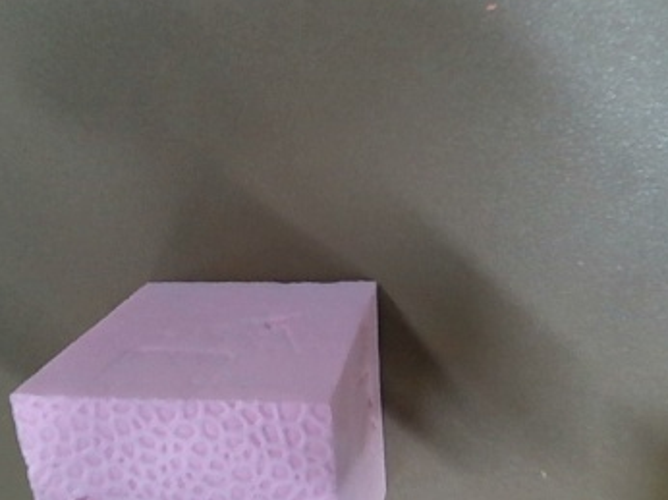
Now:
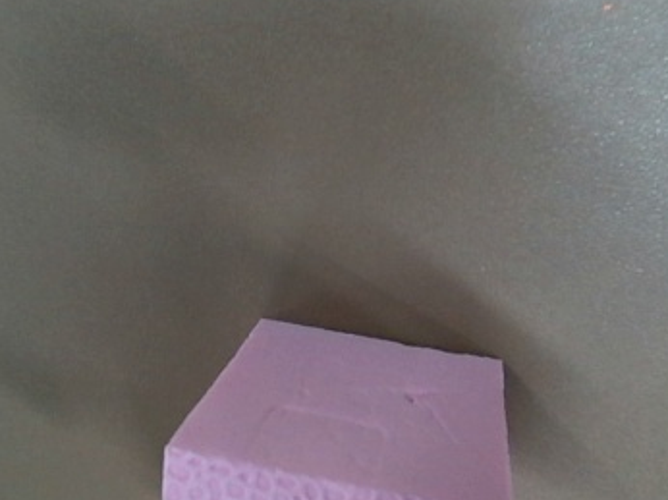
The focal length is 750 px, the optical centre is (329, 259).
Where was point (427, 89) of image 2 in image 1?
[322, 72]
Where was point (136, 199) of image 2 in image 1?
[42, 157]
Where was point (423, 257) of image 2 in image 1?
[312, 233]
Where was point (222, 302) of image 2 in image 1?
[121, 263]
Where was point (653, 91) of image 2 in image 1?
[531, 91]
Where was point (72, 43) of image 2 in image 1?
out of view
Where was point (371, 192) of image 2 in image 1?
[265, 167]
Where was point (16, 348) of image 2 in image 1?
out of view
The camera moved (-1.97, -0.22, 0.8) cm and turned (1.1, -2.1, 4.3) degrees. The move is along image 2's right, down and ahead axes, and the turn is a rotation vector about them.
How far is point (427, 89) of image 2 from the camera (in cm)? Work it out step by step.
Match in image 1: (322, 72)
Lens distortion: small
Corrected for the turn = (322, 72) rotated by (-1.1, 2.1, -4.3) degrees = (336, 87)
Shift in x = 336 − 427 = -91 px
Pixels from centre = 336 − 329 = 7 px
Depth = (focal length × move right − pixels from centre × move ahead) / shift = (750 × (-1.97) − 7 × 0.8) / (-91) = (-1477.5 − 5.6) / (-91) = -1483.1 / (-91) = 16.3 cm
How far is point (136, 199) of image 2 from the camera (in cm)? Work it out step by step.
Match in image 1: (42, 157)
Lens distortion: small
Corrected for the turn = (42, 157) rotated by (-1.1, 2.1, -4.3) degrees = (67, 193)
Shift in x = 67 − 136 = -69 px
Pixels from centre = 67 − 329 = -262 px
Depth = (focal length × move right − pixels from centre × move ahead) / shift = (750 × (-1.97) − (-262) × 0.8) / (-69) = (-1477.5 − (-209.6)) / (-69) = -1267.9 / (-69) = 18.4 cm
